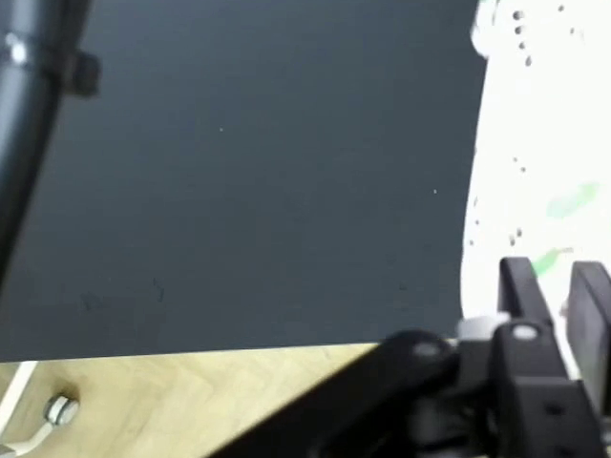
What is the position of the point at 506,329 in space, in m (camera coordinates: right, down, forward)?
(0.037, 0.019, 0.125)

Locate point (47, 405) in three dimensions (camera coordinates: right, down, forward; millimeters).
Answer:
(-602, 423, 1804)

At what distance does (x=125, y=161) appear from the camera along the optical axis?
23.13 inches

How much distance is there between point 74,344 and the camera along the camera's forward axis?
68.4cm

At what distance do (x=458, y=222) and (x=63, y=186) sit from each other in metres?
0.33

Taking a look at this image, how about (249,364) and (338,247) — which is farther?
(249,364)

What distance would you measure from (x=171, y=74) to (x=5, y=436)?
4.711ft

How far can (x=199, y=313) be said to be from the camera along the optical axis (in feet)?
2.06

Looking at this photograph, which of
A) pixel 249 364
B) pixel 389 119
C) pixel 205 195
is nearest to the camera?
pixel 389 119

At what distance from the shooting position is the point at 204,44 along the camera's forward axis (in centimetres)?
52.7

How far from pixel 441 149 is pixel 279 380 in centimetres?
121.3

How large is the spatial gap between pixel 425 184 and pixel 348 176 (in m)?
0.06

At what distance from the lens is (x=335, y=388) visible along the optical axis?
0.11 metres

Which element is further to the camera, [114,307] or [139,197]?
[114,307]

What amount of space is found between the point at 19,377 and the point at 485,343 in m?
1.47

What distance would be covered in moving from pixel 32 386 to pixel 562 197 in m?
1.79

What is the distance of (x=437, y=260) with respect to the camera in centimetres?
53.7

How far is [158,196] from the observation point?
591mm

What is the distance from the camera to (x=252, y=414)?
1.69m

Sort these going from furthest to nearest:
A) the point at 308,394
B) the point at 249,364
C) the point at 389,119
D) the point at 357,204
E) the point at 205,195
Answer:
the point at 249,364 → the point at 205,195 → the point at 357,204 → the point at 389,119 → the point at 308,394

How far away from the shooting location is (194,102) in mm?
548

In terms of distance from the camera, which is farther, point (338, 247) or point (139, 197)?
point (139, 197)

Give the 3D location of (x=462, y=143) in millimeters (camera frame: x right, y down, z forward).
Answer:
(113, -62, 495)
